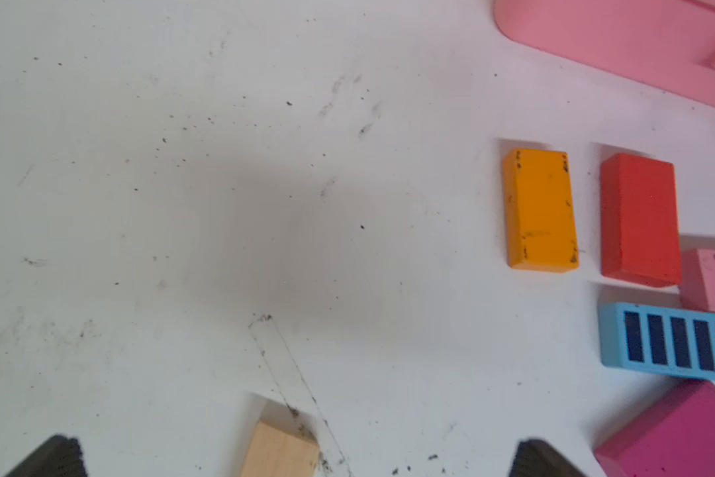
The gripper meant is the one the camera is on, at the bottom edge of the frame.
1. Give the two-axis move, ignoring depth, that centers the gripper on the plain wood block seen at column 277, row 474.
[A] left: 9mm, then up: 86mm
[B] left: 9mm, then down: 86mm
[B]
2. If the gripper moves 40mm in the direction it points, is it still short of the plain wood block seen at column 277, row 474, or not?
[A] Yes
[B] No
[A]
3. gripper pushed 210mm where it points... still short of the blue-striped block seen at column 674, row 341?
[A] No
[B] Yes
[A]
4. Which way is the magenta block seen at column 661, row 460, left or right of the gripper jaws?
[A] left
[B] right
[B]
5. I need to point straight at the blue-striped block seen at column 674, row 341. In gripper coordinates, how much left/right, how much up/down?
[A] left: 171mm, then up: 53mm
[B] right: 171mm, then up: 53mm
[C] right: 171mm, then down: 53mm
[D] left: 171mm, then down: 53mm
[C]
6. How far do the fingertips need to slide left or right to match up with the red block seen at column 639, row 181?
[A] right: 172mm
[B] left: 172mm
[A]
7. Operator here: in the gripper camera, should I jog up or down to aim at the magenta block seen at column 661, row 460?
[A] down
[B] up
[A]
